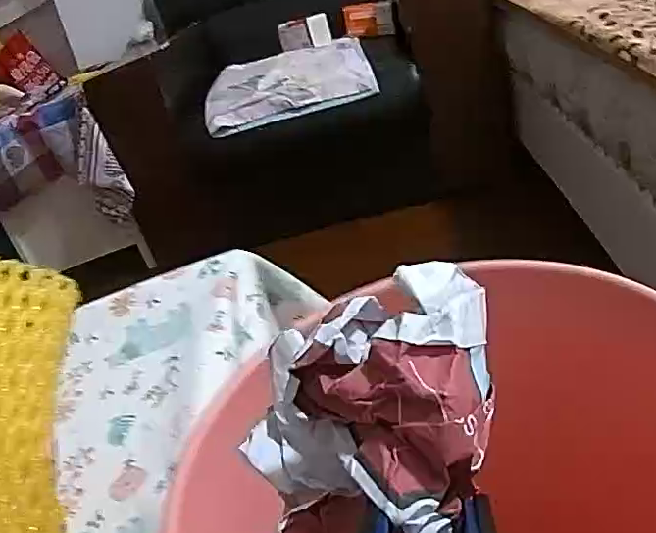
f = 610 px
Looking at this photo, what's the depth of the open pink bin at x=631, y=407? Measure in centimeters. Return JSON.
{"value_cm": 23.4}
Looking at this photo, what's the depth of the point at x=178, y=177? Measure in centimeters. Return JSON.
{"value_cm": 135.0}
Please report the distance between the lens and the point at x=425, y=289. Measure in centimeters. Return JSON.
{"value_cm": 12.8}
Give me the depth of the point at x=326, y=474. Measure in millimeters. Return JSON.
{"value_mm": 124}
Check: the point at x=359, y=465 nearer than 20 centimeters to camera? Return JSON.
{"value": true}
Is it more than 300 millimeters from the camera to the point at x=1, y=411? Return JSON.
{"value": false}
